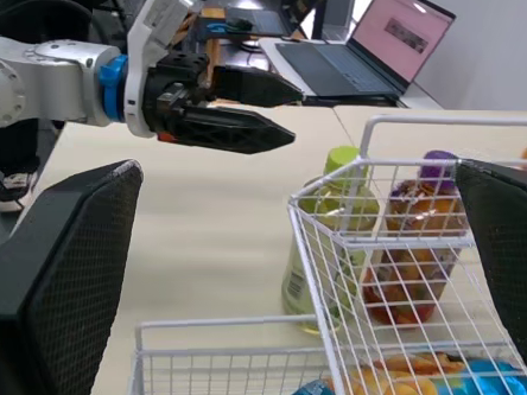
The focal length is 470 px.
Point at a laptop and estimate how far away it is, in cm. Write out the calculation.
Position in the image: (401, 27)
Opposite edges: (311, 88), (443, 9)
Apparent size = sqrt((443 - 311)**2 + (88 - 9)**2) = 154 px
Actual size ~ 35.8 cm
Distance from the camera = focal length * actual size / apparent size = 470 * 35.8 / 154 = 109.3 cm
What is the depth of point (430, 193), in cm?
34.2
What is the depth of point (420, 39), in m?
1.107
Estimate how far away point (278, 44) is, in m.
1.306
